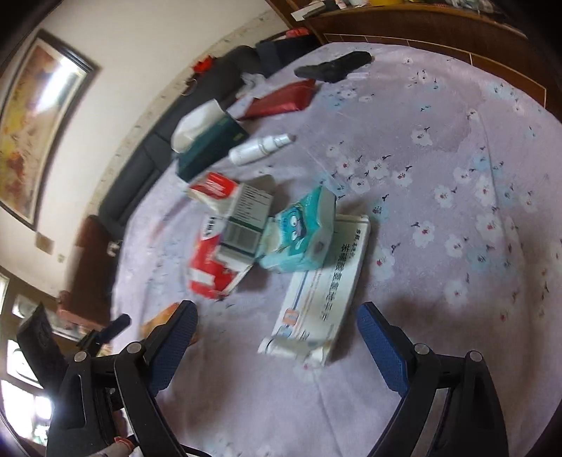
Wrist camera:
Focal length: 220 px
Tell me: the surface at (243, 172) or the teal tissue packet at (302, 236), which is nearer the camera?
Should be the teal tissue packet at (302, 236).
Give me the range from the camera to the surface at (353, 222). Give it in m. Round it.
0.16 meters or so.
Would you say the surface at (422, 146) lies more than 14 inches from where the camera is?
no
